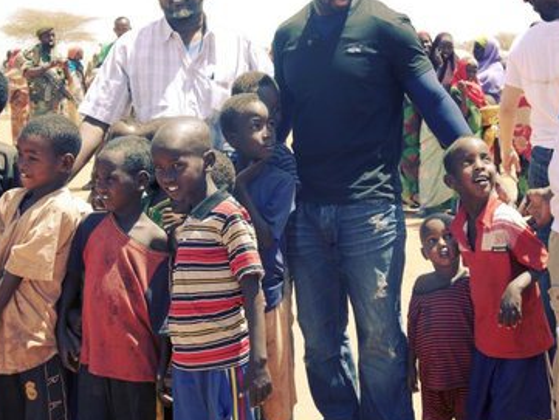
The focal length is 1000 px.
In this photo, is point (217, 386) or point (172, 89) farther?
point (172, 89)

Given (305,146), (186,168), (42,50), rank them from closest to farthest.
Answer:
1. (186,168)
2. (305,146)
3. (42,50)

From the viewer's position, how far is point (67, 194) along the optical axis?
4068mm

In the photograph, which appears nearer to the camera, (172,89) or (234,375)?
(234,375)

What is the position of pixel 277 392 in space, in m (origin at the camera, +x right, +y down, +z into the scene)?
(-0.01, 0.77, 4.23)

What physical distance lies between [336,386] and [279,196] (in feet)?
3.19

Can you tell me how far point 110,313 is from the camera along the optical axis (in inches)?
148

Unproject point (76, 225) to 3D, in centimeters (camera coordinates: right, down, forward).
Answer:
(-80, 6, 398)

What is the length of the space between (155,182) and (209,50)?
754 mm

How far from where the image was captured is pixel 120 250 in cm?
378

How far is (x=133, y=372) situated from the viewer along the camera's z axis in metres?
3.77

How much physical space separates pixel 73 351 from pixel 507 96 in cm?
216

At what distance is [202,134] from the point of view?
140 inches

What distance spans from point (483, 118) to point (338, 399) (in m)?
6.87

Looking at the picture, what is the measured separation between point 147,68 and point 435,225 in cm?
146

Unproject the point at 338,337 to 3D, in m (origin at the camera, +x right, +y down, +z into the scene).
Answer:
(0.26, 0.57, 4.47)

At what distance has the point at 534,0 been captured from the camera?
9.90 ft

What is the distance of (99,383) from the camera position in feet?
12.6

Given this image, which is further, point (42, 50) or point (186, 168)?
point (42, 50)

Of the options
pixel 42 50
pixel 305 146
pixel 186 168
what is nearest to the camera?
pixel 186 168

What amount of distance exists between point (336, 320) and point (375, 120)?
0.91 meters

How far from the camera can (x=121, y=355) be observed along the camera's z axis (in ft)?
12.4

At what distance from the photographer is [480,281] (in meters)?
3.87
